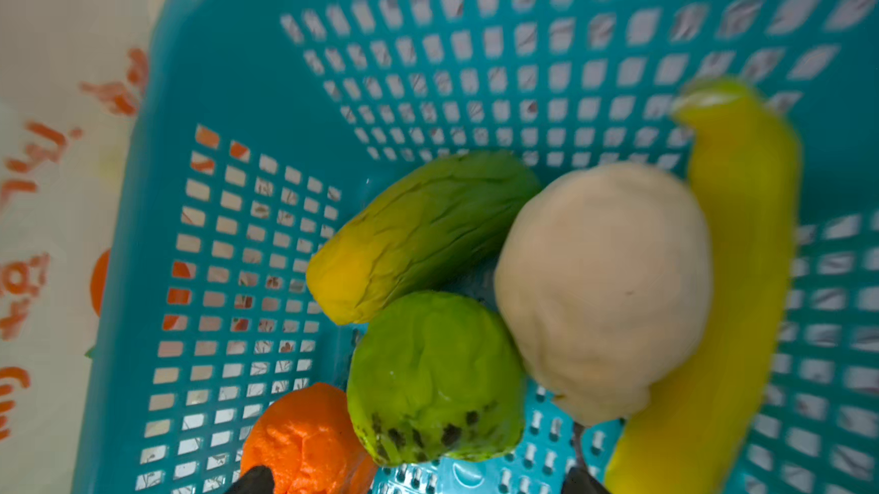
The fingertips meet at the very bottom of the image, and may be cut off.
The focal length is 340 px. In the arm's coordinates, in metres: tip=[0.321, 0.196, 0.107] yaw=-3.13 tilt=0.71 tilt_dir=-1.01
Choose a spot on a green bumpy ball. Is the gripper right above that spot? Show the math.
Green bumpy ball: at (436, 377)
Spot straight below the gripper: (440, 462)
Error right in the picture ≈ 0.001 m
Error up in the picture ≈ 0.026 m
Picture right, in the arm's axes = (cos(yaw), sin(yaw)) = (cos(-3.13), sin(-3.13)) = (-1.000, -0.012)
Picture up, in the arm's axes = (-sin(yaw), cos(yaw)) = (0.012, -1.000)
Move = error right × picture right + error up × picture up = 0.001 × (-1.000, -0.012) + 0.026 × (0.012, -1.000) = (-0.001, -0.026) m
New position = tip + move = (0.321, 0.196) + (-0.001, -0.026) = (0.320, 0.170) m
Distance to move = √((-0.001)² + (-0.026)²) = 0.026 m
Lined up (within 0.02 m)? 0.026 ≥ 0.02, so no
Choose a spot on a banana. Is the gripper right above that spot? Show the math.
Banana: at (714, 314)
Spot straight below the gripper: (440, 462)
Error right in the picture ≈ 0.087 m
Error up in the picture ≈ 0.045 m
Picture right, in the arm's axes = (cos(yaw), sin(yaw)) = (cos(-3.13), sin(-3.13)) = (-1.000, -0.012)
Picture up, in the arm's axes = (-sin(yaw), cos(yaw)) = (0.012, -1.000)
Move = error right × picture right + error up × picture up = 0.087 × (-1.000, -0.012) + 0.045 × (0.012, -1.000) = (-0.086, -0.046) m
New position = tip + move = (0.321, 0.196) + (-0.086, -0.046) = (0.235, 0.150) m
Distance to move = √((-0.086)² + (-0.046)²) = 0.098 m
Lined up (within 0.02 m)? 0.098 ≥ 0.02, so no
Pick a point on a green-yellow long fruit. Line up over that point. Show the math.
Green-yellow long fruit: at (419, 236)
Spot straight below the gripper: (440, 462)
Error right in the picture ≈ -0.016 m
Error up in the picture ≈ 0.079 m
Picture right, in the arm's axes = (cos(yaw), sin(yaw)) = (cos(-3.13), sin(-3.13)) = (-1.000, -0.012)
Picture up, in the arm's axes = (-sin(yaw), cos(yaw)) = (0.012, -1.000)
Move = error right × picture right + error up × picture up = -0.016 × (-1.000, -0.012) + 0.079 × (0.012, -1.000) = (0.017, -0.079) m
New position = tip + move = (0.321, 0.196) + (0.017, -0.079) = (0.338, 0.117) m
Distance to move = √(0.017² + (-0.079)²) = 0.081 m
Lined up before the move (within 0.02 m)? 0.081 ≥ 0.02, so no
